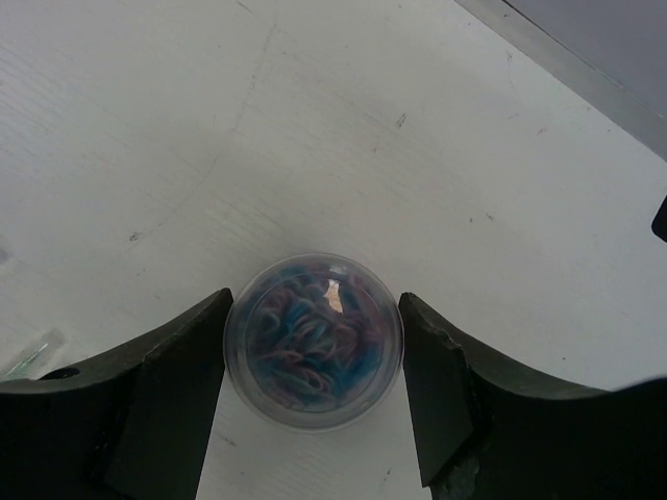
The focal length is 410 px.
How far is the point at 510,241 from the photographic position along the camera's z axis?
20.1 cm

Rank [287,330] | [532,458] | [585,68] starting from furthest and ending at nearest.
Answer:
[585,68], [287,330], [532,458]

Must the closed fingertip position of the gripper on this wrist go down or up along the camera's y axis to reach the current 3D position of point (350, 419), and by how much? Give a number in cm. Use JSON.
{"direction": "down", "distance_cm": 3.7}

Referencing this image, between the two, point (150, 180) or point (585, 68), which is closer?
point (150, 180)

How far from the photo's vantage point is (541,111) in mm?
206

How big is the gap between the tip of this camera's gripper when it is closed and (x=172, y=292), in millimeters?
69

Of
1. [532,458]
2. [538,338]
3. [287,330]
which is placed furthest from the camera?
[538,338]

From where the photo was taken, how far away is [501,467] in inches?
2.54

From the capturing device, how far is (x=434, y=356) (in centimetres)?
10.3

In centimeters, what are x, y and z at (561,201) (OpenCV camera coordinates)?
(11.6, -2.8, 20.6)

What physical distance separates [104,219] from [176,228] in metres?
0.030

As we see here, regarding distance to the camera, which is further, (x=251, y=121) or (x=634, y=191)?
(x=634, y=191)

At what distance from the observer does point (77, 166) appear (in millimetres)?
172

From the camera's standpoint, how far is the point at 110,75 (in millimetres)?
175

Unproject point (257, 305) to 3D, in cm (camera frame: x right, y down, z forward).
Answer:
(-2.4, 1.6, 13.0)

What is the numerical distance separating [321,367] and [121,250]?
0.104 m

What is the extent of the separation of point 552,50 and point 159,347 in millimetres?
242

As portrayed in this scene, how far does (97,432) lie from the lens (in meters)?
0.064

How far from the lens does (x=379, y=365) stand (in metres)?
0.134

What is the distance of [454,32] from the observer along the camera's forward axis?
0.658ft

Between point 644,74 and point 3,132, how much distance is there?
316 mm

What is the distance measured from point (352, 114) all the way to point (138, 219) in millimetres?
107

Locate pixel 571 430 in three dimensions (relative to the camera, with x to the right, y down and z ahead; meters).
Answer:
(0.028, 0.021, 0.048)

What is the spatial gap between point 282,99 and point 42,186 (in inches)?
4.30

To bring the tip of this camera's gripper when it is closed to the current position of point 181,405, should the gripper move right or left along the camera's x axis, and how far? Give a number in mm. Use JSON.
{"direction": "left", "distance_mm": 31}

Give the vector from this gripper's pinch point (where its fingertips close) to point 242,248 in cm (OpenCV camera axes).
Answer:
(-3.4, -2.0, 3.2)

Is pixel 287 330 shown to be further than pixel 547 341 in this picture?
No
